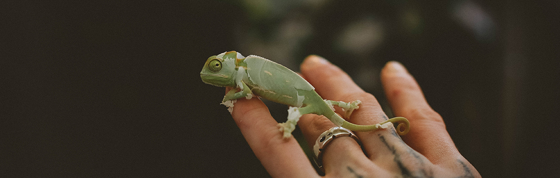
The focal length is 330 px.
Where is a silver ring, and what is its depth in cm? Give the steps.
Pixel: (327, 140)
Opposite edges: (313, 157), (348, 129)
Span in the image = √((348 − 313)² + (157 − 129)²) = 45 px
True span ≈ 2.0 cm
Depth = focal length × true span ÷ span in the image = 330 × 2.0 ÷ 45 = 14.7 cm
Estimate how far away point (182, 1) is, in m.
0.203
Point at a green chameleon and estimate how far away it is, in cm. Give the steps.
Pixel: (279, 91)
Opposite edges: (205, 64), (405, 133)
Span in the image = √((405 − 205)² + (133 − 64)²) = 212 px
True span ≈ 9.1 cm
Depth = focal length × true span ÷ span in the image = 330 × 9.1 ÷ 212 = 14.2 cm
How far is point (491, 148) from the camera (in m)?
0.217
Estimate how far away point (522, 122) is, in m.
0.213
